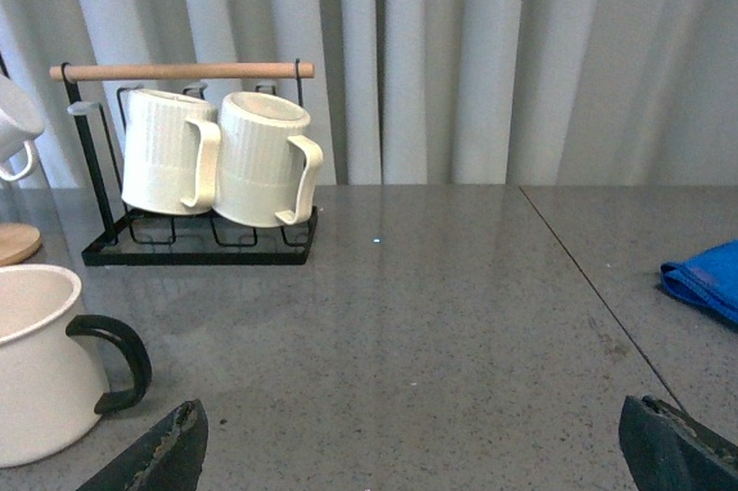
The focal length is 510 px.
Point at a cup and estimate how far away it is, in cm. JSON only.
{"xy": [26, 379], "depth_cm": 26.4}
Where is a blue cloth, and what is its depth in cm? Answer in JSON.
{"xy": [723, 279], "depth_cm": 40.2}
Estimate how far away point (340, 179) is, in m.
0.741
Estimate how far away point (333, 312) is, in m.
0.427
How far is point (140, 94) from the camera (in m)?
0.428
